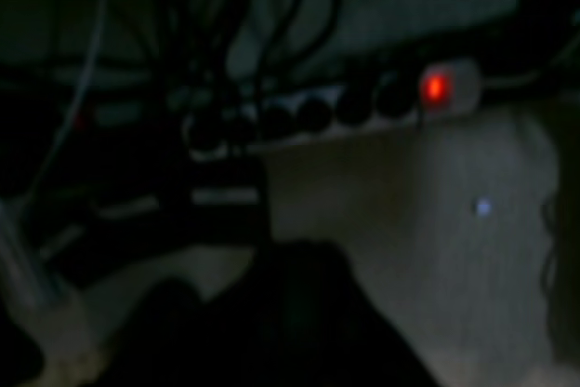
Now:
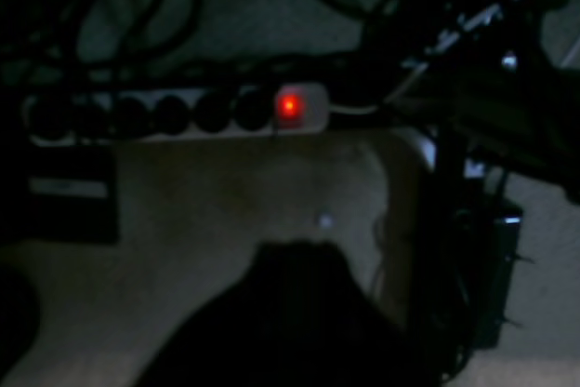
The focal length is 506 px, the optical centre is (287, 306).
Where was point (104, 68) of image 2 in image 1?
[250, 81]
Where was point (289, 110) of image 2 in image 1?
[435, 92]
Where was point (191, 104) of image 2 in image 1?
[332, 102]
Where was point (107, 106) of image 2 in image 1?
[253, 116]
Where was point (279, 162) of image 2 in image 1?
[429, 149]
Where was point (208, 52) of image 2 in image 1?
[350, 46]
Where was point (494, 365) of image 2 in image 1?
out of view
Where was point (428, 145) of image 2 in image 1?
out of view
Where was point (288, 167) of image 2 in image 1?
[440, 153]
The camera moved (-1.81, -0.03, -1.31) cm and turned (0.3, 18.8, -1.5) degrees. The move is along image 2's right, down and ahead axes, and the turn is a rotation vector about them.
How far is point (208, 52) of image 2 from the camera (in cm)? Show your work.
Same point in image 1: (350, 46)
Lens distortion: small
Corrected for the turn = (350, 46) rotated by (-0.3, -18.8, 1.5) degrees = (189, 46)
Disparity in x = 189 - 208 = -19 px
Pixels from centre = 189 - 287 = -98 px
Depth = (focal length * move right - pixels from centre * move ahead) / disparity = (506 * (-1.81) - (-98) * (-1.31)) / (-19) = (-915.86 - 128.38) / (-19) = -1044.24 / (-19) = 55.0 cm
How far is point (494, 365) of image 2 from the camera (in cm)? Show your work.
Same point in image 1: out of view, so can't triangulate
Depth ≈ 76.0 cm
